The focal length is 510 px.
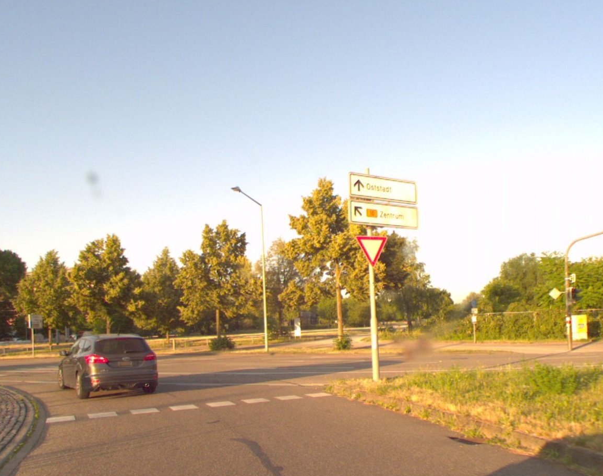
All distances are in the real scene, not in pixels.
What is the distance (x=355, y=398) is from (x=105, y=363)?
543 centimetres

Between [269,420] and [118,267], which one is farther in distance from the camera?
[118,267]

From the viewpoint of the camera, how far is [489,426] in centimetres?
650

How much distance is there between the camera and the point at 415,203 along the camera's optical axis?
12789mm

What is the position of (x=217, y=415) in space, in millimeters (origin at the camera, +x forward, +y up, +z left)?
(8481, -3054, 1480)

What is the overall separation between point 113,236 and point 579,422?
132 feet

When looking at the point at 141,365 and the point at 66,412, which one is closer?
the point at 66,412

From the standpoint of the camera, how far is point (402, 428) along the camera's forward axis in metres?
6.94

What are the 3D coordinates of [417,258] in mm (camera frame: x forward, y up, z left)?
(57970, -2453, -13019)

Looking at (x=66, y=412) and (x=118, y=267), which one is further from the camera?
(x=118, y=267)

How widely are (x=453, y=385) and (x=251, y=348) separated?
29118mm

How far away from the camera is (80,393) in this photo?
35.2ft

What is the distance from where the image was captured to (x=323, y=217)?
1153 inches

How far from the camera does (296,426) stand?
733 cm

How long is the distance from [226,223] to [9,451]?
30.6 m

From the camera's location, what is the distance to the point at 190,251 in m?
34.4

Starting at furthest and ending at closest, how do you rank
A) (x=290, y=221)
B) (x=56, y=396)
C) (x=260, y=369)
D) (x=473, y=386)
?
(x=290, y=221), (x=260, y=369), (x=56, y=396), (x=473, y=386)

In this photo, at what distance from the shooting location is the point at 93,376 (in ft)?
34.5

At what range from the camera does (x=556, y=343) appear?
2826 cm

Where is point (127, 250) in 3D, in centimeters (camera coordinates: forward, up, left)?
(4091, -102, 1411)

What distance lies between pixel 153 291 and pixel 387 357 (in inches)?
923

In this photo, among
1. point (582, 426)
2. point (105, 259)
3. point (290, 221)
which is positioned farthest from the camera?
point (105, 259)

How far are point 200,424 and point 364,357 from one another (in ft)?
59.3
